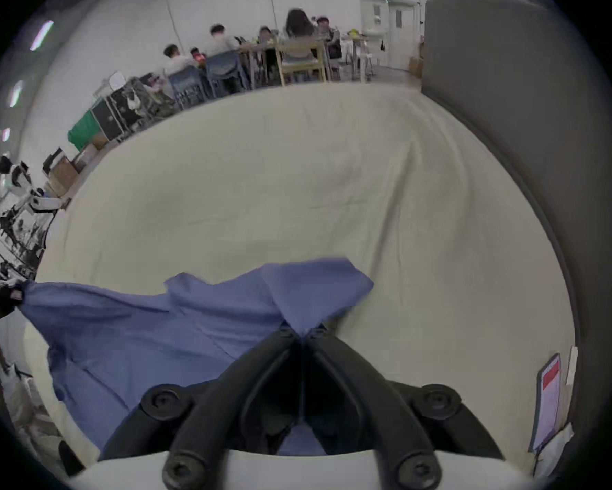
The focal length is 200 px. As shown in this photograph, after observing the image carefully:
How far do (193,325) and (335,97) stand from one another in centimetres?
70.8

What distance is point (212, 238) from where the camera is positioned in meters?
0.27

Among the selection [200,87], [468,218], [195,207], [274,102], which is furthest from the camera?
[200,87]

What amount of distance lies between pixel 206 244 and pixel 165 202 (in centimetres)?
18.5

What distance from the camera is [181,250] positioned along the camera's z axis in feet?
0.86

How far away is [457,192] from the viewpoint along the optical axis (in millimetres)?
259

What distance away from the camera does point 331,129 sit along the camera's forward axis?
0.39 m

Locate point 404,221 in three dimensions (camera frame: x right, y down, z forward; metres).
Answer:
(0.134, -0.032, 0.244)

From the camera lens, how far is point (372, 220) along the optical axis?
25.0 centimetres

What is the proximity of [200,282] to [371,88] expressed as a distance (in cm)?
83.0

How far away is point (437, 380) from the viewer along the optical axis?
0.463ft

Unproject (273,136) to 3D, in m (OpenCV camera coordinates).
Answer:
(-0.073, -0.250, 0.403)

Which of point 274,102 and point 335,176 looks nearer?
point 335,176

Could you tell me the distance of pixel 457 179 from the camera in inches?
10.83

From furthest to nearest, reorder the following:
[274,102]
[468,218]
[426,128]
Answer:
1. [274,102]
2. [426,128]
3. [468,218]

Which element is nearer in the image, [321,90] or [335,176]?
[335,176]

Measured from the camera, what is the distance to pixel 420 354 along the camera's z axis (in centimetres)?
16.0

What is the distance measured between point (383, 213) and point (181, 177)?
0.42 meters

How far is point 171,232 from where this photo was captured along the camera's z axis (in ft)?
0.94

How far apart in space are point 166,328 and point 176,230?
180mm

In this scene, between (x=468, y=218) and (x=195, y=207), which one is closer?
(x=468, y=218)

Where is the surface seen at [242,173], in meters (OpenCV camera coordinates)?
(-0.119, -0.134, 0.339)

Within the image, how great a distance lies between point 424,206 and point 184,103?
3.68 metres
